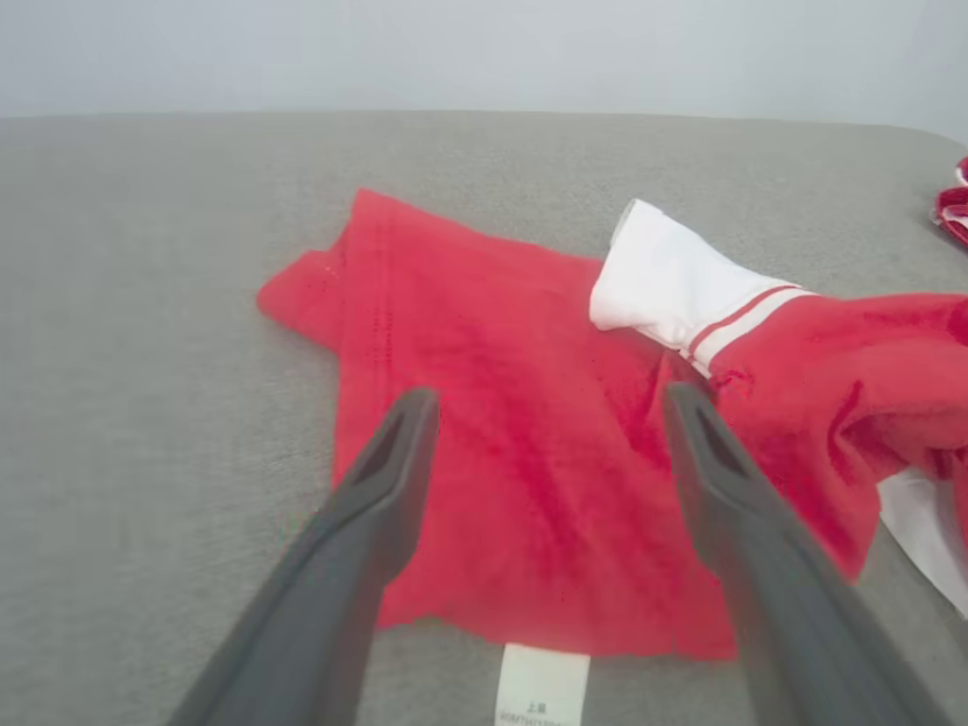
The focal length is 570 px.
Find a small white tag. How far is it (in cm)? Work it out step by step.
Position in the image: (542, 676)
Opposite edges: (498, 697), (581, 708)
Apparent span = sqrt((581 - 498)^2 + (708 - 697)^2) = 84 px
True span ≈ 2.6 cm
Depth = focal length * true span / apparent span = 570 * 2.6 / 84 = 17.6 cm
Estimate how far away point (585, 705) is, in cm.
17.5
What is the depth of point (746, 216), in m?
0.384
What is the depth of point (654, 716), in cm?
17.9
